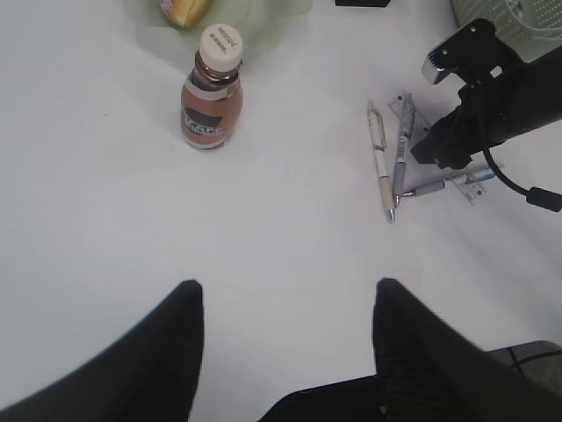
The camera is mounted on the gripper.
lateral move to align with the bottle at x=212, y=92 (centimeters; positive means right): -6.2
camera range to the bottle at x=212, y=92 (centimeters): 35.9
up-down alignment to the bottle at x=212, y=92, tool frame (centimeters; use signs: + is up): +2.4
